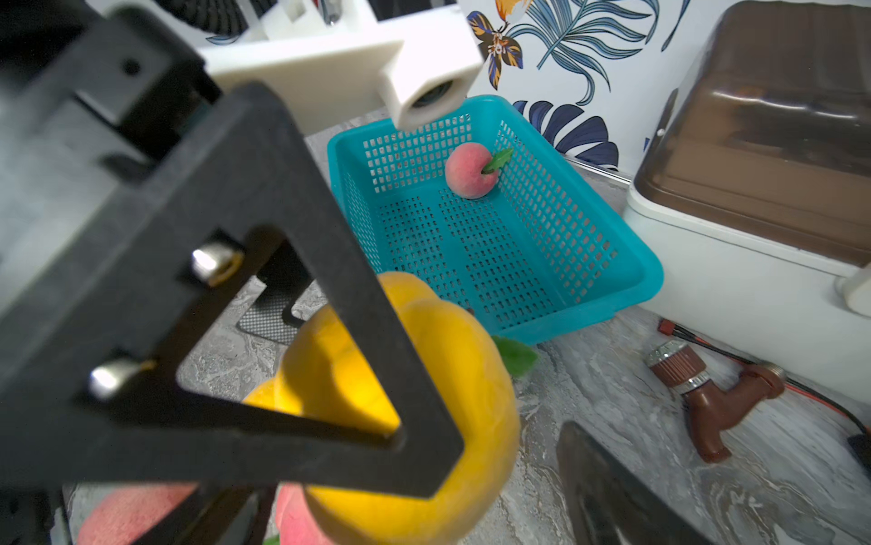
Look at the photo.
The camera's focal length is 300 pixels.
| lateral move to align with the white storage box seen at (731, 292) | 10.1 inches to the right |
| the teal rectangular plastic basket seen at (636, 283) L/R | right |
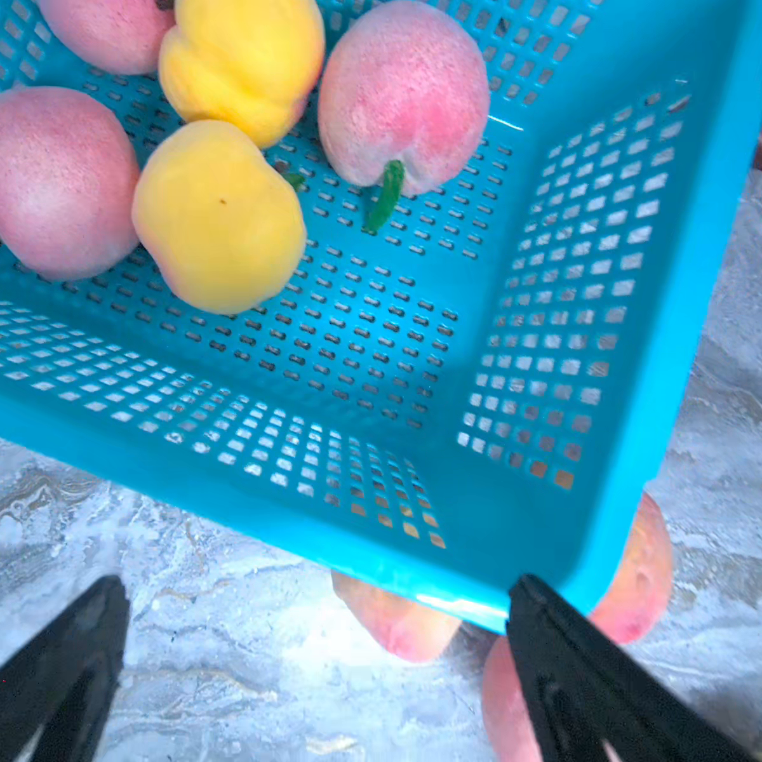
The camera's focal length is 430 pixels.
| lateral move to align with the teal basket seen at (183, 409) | 2.4 inches to the left |
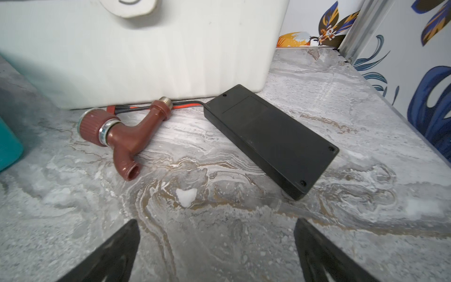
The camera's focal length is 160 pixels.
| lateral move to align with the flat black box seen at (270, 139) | 2.2 inches to the right |
